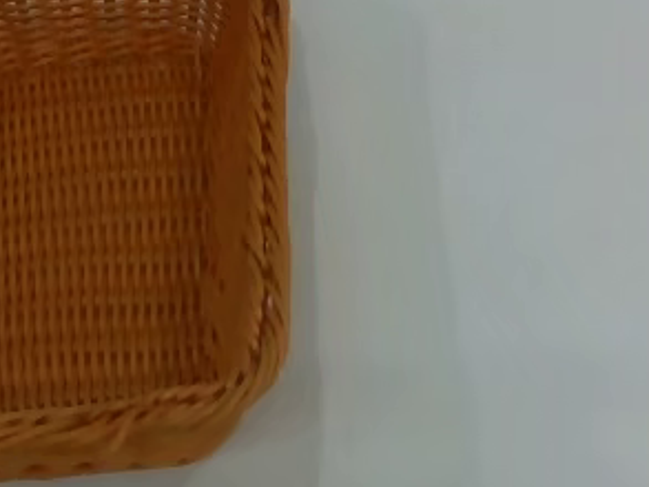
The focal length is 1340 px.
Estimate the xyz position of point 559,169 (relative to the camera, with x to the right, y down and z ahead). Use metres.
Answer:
(0.098, -0.031, 0.593)

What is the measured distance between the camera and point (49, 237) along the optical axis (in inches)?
22.59

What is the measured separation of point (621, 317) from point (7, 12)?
0.302 m

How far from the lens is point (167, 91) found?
62.1 centimetres

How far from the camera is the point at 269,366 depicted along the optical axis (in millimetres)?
436

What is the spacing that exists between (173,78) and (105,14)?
0.141 ft

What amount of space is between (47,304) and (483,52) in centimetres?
23.1

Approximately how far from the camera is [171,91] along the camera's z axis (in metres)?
0.621

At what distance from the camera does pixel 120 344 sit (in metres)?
0.540

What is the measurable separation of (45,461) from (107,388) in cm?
7.0

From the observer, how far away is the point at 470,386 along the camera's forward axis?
1.746ft

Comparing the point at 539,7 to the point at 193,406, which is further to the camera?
the point at 539,7

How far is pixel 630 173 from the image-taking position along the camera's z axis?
0.590 metres

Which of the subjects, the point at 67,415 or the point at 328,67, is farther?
the point at 328,67

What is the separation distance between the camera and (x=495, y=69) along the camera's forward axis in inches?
24.71

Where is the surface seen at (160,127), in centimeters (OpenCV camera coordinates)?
(-7.4, -5.3, 60.9)

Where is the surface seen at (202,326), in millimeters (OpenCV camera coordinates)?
(-49, 33, 545)

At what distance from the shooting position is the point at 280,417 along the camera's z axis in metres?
0.527

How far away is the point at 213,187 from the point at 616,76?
0.187 metres

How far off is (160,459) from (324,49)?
23.5 centimetres
